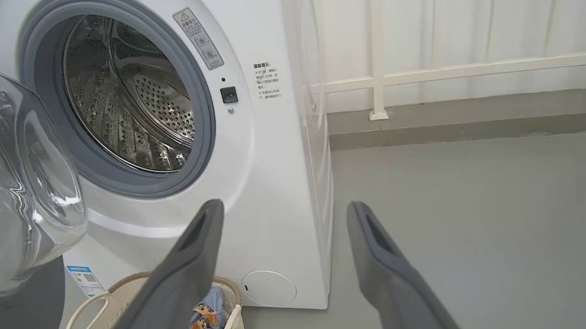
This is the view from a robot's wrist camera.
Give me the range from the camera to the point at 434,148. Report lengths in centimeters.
117.9 cm
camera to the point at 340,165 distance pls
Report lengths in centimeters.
116.0 cm
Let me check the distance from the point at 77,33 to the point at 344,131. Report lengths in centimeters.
91.2 cm
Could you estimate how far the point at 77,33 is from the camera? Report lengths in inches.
19.8 in
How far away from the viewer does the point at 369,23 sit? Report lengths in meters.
1.107 m
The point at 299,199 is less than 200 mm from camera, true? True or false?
false
